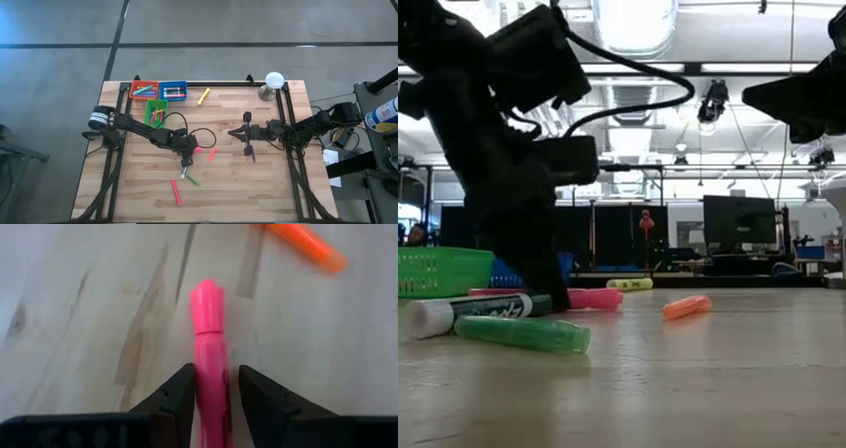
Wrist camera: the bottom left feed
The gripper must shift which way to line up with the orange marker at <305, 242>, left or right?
right
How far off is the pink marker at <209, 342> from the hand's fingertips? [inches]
roughly 0.7 in
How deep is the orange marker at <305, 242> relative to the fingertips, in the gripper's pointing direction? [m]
roughly 0.035 m
